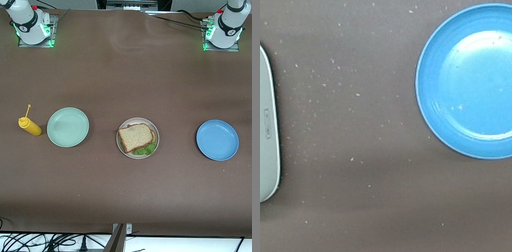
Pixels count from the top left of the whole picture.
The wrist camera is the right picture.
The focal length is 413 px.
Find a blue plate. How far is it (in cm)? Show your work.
Location: (493, 80)
Endpoints: (492, 3), (492, 158)
Span in pixels = 158 − 3 = 155 px
Real span ≈ 19.9 cm
Distance from the camera = focal length × real span ÷ span in pixels = 413 × 19.9 ÷ 155 = 53.0 cm
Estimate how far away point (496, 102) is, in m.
0.555
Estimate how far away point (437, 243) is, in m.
0.611
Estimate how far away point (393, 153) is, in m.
0.576
